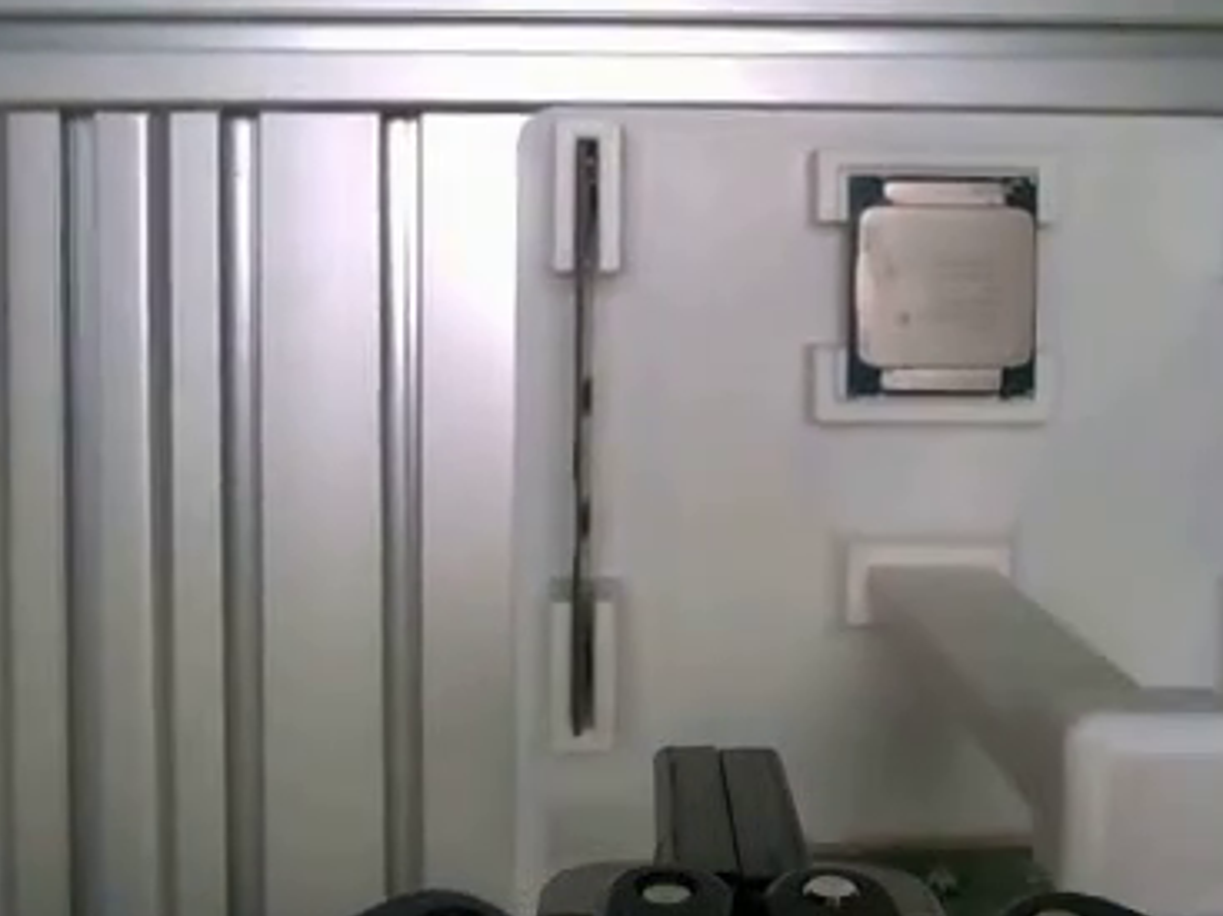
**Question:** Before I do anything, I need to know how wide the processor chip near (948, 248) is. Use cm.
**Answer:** Approximately 4.3 centimetres.

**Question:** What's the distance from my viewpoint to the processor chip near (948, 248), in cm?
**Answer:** Approximately 30.8 centimetres.

